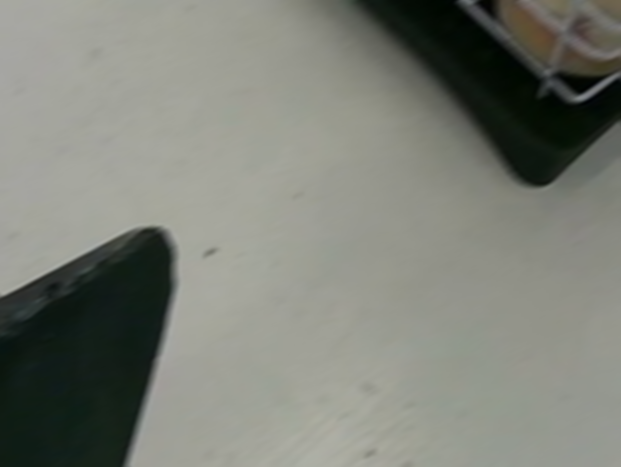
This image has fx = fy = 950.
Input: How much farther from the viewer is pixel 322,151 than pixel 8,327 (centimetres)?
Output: 38.6 cm
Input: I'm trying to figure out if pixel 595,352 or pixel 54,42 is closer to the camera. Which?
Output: Pixel 595,352
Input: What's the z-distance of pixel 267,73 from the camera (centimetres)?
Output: 52.0 cm
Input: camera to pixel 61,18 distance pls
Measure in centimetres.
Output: 52.9 cm
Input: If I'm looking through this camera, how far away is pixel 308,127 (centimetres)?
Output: 50.4 cm
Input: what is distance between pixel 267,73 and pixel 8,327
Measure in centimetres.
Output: 42.1 cm
